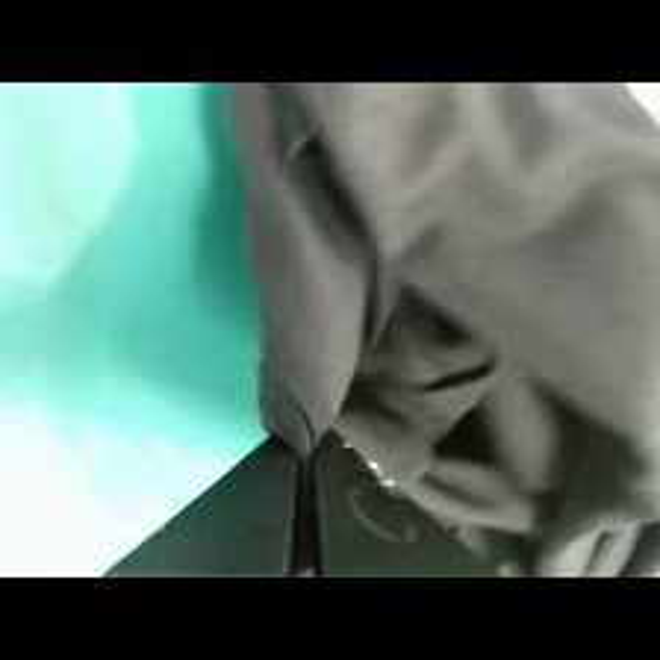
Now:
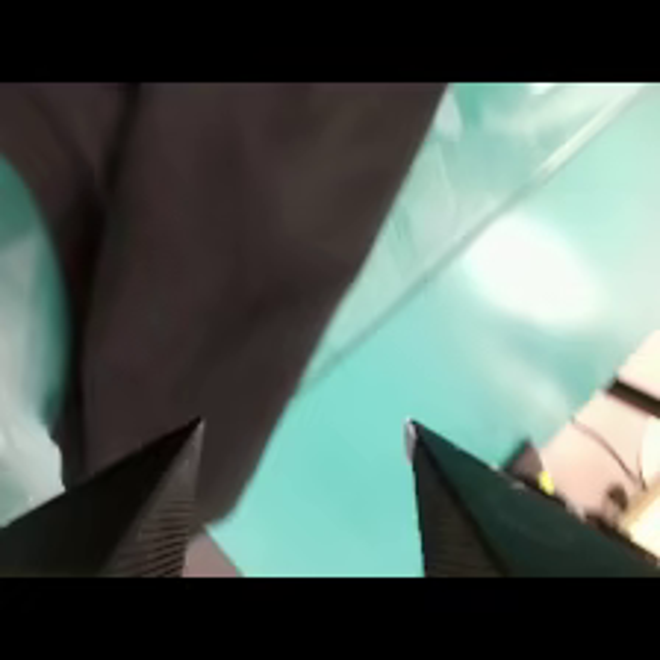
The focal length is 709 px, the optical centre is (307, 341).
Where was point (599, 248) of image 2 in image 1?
out of view
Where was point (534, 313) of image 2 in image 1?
out of view
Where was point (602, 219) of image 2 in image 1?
out of view
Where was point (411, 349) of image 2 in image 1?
out of view
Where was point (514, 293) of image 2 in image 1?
out of view
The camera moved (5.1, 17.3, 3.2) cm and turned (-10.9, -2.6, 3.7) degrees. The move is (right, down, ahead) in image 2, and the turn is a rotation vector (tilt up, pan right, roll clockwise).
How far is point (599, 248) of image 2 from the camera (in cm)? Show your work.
In image 1: out of view, so can't triangulate
Estimated depth ≈ 45.4 cm
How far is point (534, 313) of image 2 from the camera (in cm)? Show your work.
In image 1: out of view, so can't triangulate
Estimated depth ≈ 43.7 cm
